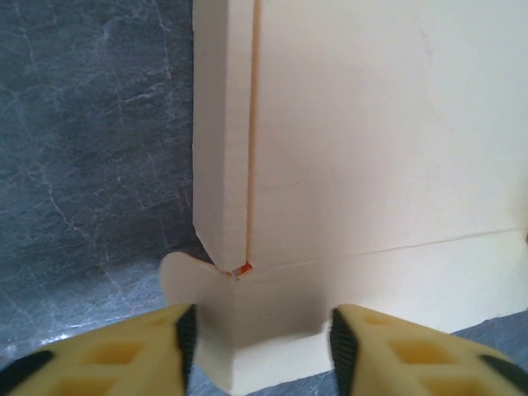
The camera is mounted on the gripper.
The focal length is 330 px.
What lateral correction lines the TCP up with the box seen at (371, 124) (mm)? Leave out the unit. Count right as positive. 29
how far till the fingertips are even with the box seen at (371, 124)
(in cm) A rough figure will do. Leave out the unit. 2
